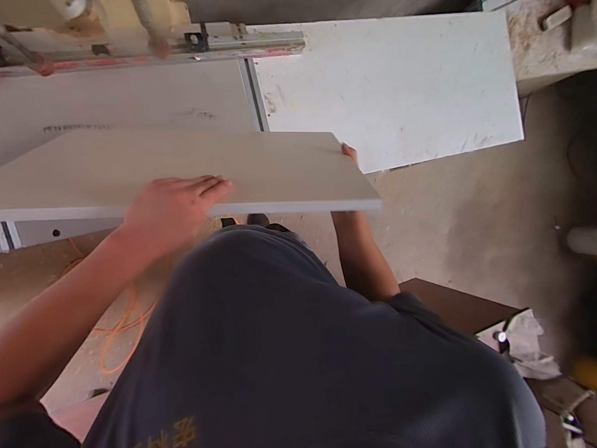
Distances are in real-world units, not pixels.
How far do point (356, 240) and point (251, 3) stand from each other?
1209mm

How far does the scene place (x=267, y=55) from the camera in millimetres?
770

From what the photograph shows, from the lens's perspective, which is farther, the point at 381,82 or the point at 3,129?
the point at 381,82

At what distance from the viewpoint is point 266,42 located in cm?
74.9

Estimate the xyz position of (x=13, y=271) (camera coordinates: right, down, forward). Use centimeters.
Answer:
(-150.0, 25.2, 138.5)

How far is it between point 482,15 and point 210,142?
4.048 ft

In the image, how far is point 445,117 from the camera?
1030 mm

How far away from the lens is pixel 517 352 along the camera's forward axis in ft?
3.787

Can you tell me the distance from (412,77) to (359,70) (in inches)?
9.70

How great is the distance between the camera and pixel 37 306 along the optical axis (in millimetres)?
299

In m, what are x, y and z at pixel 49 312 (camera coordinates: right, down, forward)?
(-0.287, 0.102, 0.303)

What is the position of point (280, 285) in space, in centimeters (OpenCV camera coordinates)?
(-2.5, 8.6, 36.7)

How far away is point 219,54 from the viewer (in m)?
0.724

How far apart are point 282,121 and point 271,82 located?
11.5 cm

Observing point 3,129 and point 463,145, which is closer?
point 3,129

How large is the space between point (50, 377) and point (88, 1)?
1.888 ft

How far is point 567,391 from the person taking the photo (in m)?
1.061

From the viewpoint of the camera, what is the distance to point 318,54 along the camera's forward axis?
849 mm

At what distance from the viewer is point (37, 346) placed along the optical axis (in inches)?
11.61

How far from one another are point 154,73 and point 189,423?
778 millimetres

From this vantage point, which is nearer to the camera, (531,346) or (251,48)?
(251,48)

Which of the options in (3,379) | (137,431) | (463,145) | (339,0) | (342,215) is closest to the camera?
(137,431)

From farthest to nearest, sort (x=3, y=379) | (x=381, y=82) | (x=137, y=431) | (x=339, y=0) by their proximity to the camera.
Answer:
(x=339, y=0) > (x=381, y=82) > (x=3, y=379) > (x=137, y=431)
